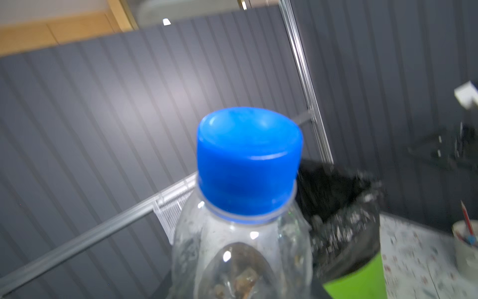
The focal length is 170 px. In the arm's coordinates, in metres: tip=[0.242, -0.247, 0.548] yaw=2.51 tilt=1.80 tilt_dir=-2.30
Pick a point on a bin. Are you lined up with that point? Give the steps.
Bin: pixel (356, 284)
Going straight down, the gripper lands at: (237, 246)
Offset right in the image ≈ 0.128 m
Offset up in the image ≈ 0.195 m (measured parallel to the ground, though from here the point appears below the landing spot)
Image right, in the arm's axes = (cos(yaw), sin(yaw)) = (cos(2.51), sin(2.51)) = (-0.807, 0.590)
Image up, in the arm's axes = (-sin(yaw), cos(yaw)) = (-0.590, -0.807)
Move = offset right · image right + offset up · image up = 0.128 · (-0.807, 0.590) + 0.195 · (-0.590, -0.807) = (-0.218, -0.082) m
Goal = tip + move = (0.242, -0.247) + (-0.218, -0.082) = (0.024, -0.329) m
Length of the move = √((-0.218)² + (-0.082)²) = 0.233 m
Lined up (within 0.02 m)? 0.233 ≥ 0.02, so no
